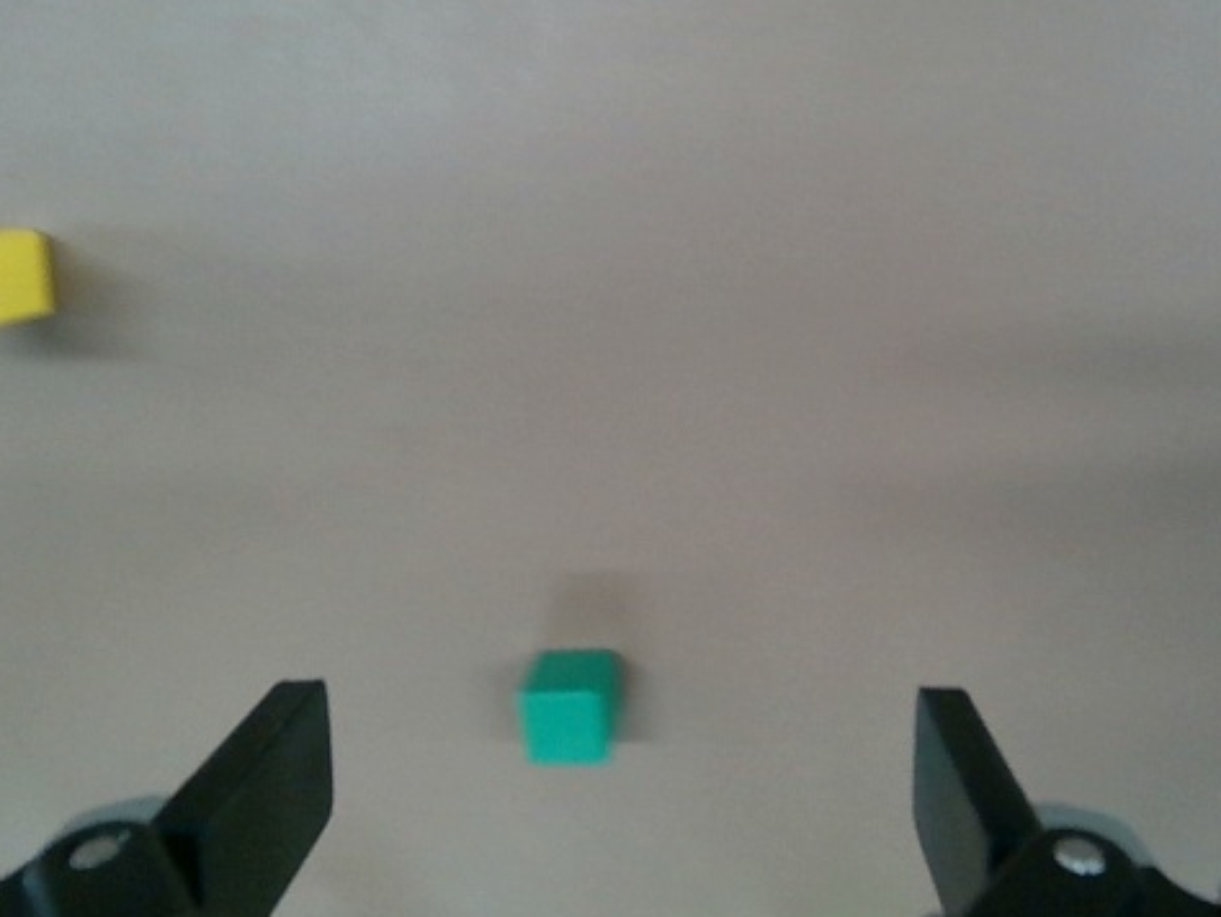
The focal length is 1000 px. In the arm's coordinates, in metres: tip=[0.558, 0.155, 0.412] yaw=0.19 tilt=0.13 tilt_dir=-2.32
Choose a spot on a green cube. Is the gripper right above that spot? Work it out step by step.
Green cube: pixel (570, 694)
Where the gripper would land: (748, 314)
Offset right in the picture ≈ -0.100 m
Offset up in the picture ≈ -0.214 m
Picture right, in the arm's axes = (cos(yaw), sin(yaw)) = (cos(0.19), sin(0.19)) = (0.982, 0.189)
Picture up, in the arm's axes = (-sin(yaw), cos(yaw)) = (-0.189, 0.982)
Move = offset right × picture right + offset up × picture up = -0.100 × (0.982, 0.189) + (-0.214) × (-0.189, 0.982) = (-0.058, -0.229) m
New position = tip + move = (0.558, 0.155) + (-0.058, -0.229) = (0.500, -0.074) m
Length of the move = √((-0.058)² + (-0.229)²) = 0.236 m
Lined up (within 0.02 m)? 0.236 ≥ 0.02, so no
